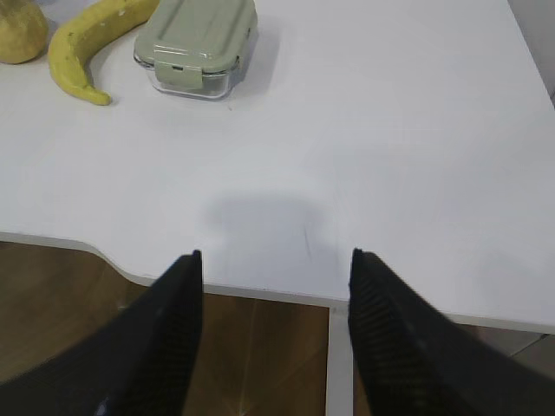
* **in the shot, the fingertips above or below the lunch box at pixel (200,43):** below
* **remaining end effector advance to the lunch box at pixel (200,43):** 35.5 centimeters
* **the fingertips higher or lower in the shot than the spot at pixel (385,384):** higher
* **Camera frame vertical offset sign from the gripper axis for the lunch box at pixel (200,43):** up
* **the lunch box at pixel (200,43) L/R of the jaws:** left
